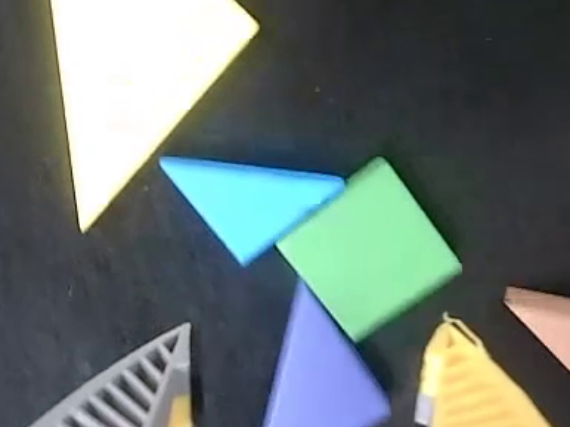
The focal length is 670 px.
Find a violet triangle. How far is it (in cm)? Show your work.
Location: (318, 408)
Edge pixels: (273, 383), (388, 411)
Apparent size = √((388 − 273)² + (411 − 383)²) = 118 px
Real size ≈ 3.2 cm
Depth = focal length × real size ÷ apparent size = 670 × 3.2 ÷ 118 = 18.2 cm
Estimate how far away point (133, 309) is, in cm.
18.8
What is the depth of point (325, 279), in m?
0.17
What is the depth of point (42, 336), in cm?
19.2
